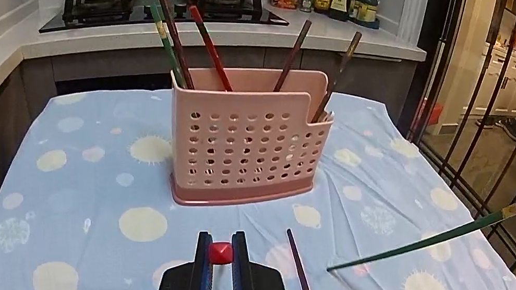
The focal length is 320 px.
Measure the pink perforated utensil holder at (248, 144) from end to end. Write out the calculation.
Real size ≈ 16.1 cm
Edges: (252, 69), (252, 202)
Size in pixels = 202 − 69 = 133 px
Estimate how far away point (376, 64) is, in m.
0.985
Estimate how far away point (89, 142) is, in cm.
45.8
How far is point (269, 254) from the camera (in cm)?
32.9
